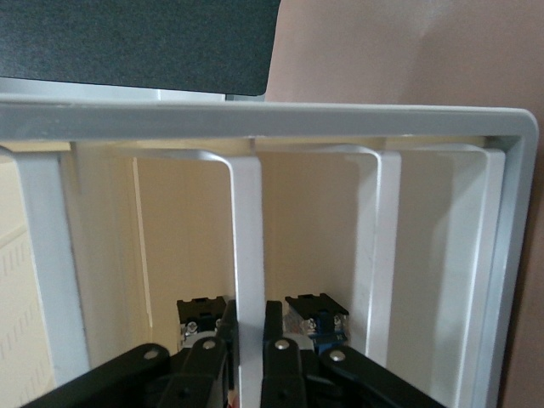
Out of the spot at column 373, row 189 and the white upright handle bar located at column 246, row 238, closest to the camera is the white upright handle bar located at column 246, row 238.
